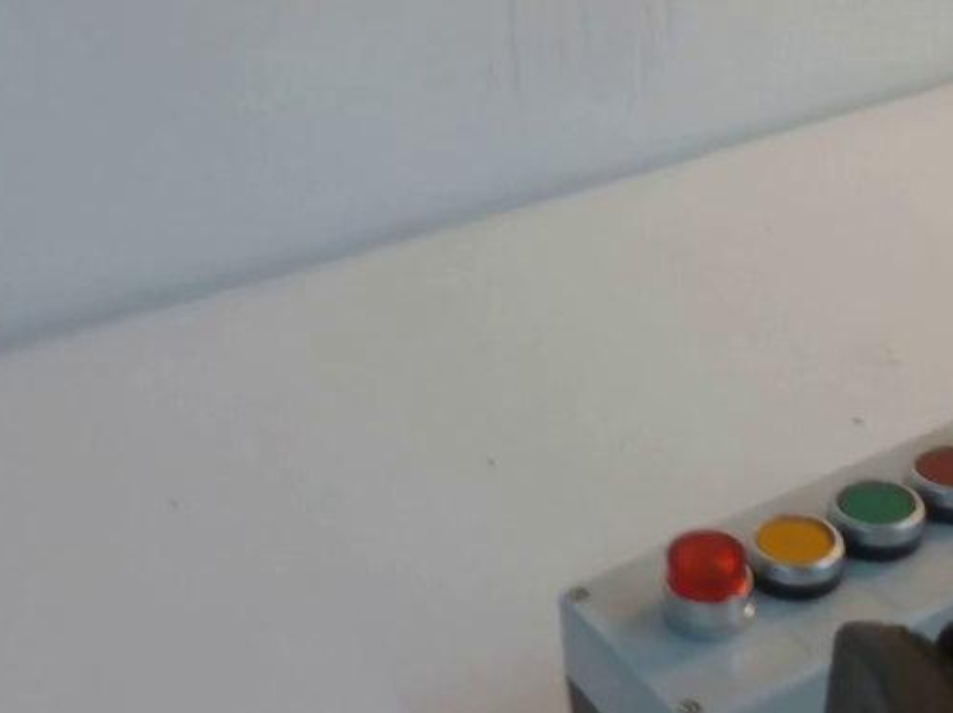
viewer distance to the button at <795, 547> = 35 cm
the button at <795, 547> est. width = 3 cm
